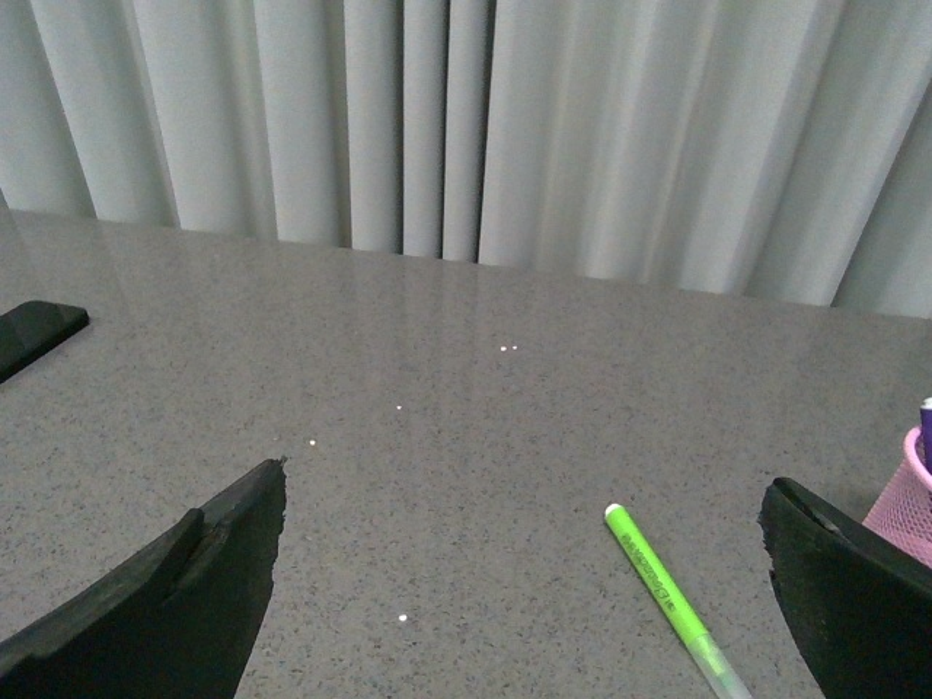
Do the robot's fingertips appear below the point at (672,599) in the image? No.
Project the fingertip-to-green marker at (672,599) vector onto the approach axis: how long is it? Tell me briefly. 134 mm in the pointing direction.
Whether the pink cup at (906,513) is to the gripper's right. Yes
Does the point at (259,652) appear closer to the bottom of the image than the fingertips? Yes.
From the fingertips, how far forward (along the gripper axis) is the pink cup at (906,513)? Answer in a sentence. That'd be 163 mm.
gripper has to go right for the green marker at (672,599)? Yes
